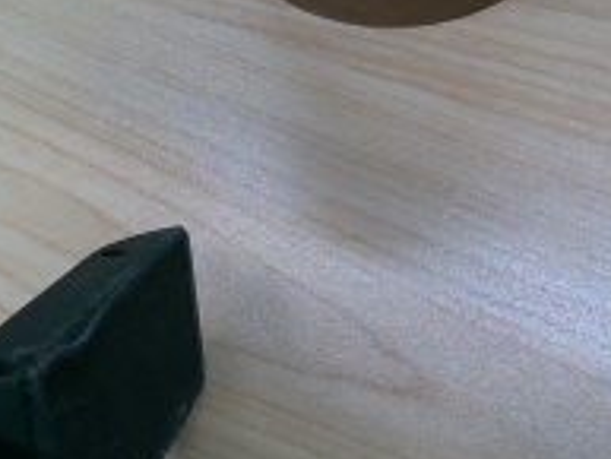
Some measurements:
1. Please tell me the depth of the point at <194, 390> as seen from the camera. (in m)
0.099 meters from the camera.
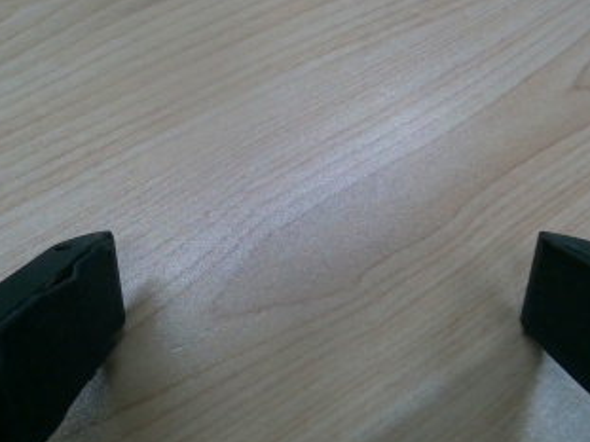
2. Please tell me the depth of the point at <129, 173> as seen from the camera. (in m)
0.112 meters from the camera.
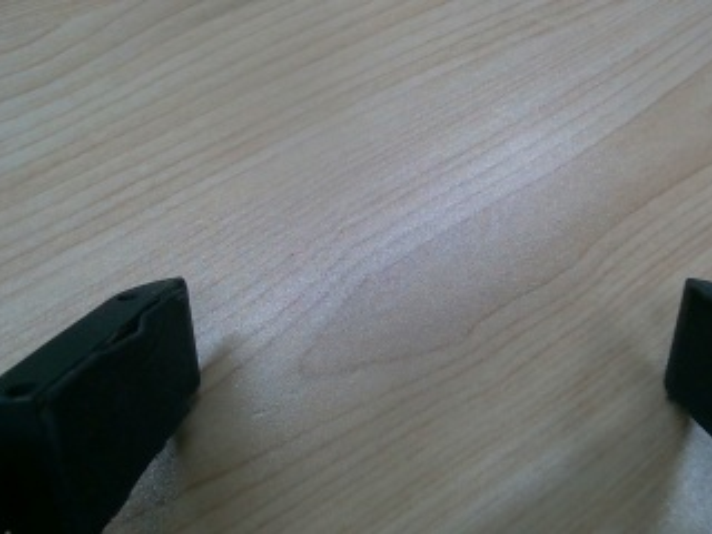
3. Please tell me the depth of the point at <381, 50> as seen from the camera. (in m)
0.137 meters from the camera.
